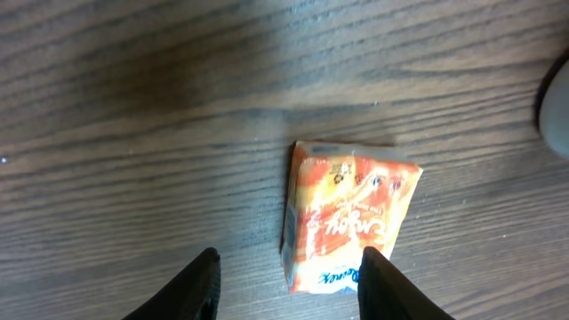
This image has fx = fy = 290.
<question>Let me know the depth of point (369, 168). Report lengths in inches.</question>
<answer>Approximately 4.8 inches</answer>
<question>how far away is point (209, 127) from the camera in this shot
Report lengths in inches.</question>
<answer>Approximately 5.1 inches</answer>
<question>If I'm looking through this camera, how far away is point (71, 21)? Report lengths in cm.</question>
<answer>Approximately 10.7 centimeters</answer>
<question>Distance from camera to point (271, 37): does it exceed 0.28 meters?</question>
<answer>No</answer>
